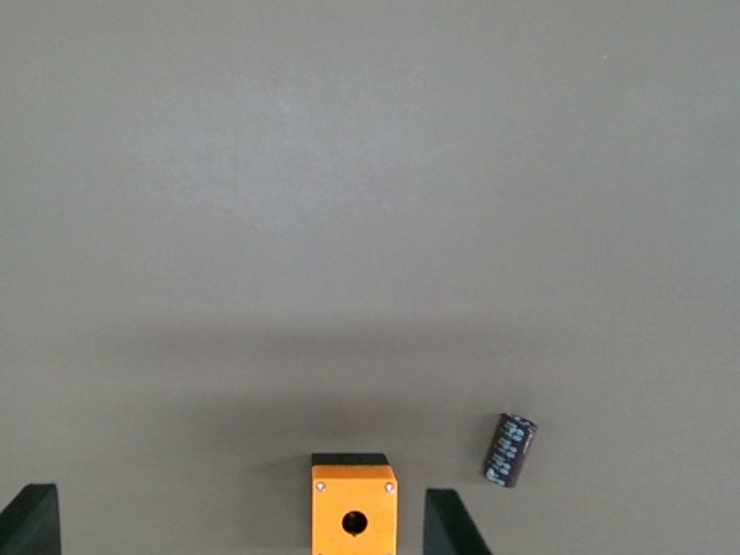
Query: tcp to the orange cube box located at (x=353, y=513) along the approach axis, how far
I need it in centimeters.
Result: 35.9 centimetres
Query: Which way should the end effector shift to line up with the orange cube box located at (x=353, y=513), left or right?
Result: Right
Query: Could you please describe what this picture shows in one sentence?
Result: A plain grey surface is seen from above, with a small dark cylinder bearing pale markings, an orange box with a round black hole, and two dark gripper fingers at the bottom edge.
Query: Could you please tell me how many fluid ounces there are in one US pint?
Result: 16 US fluid ounces
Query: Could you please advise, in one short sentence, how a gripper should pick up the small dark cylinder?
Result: Grip it gently across its sides, as it could roll away.
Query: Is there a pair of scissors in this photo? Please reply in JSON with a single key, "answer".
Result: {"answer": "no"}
